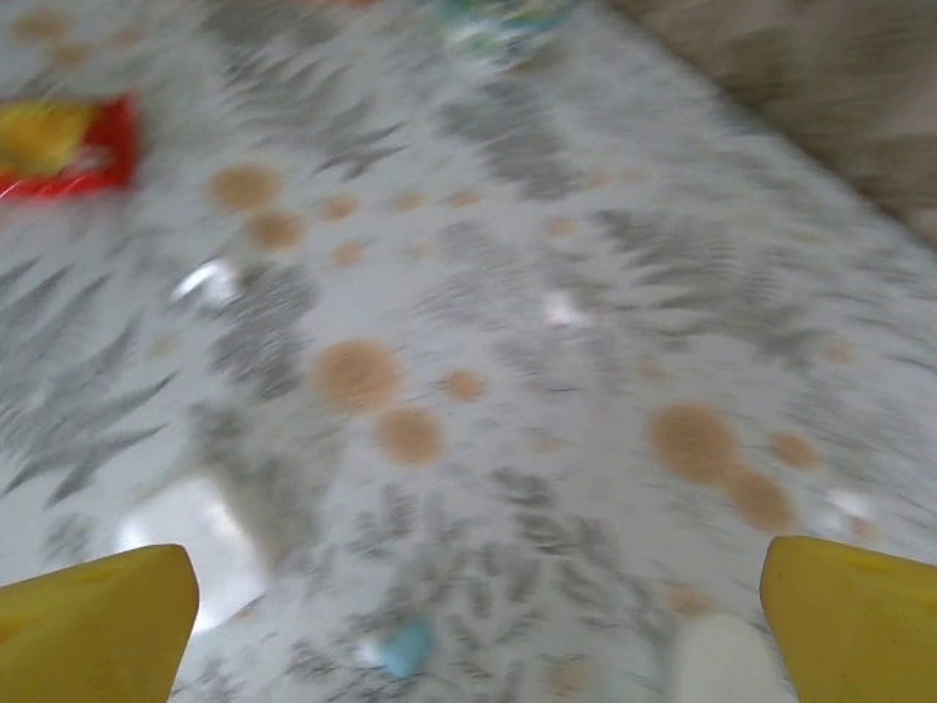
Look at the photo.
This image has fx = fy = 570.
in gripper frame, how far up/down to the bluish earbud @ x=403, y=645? Down by 115 mm
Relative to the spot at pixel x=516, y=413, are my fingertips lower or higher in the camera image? Lower
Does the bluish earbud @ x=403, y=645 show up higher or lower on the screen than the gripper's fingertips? Lower
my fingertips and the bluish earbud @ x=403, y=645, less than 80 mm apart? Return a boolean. False
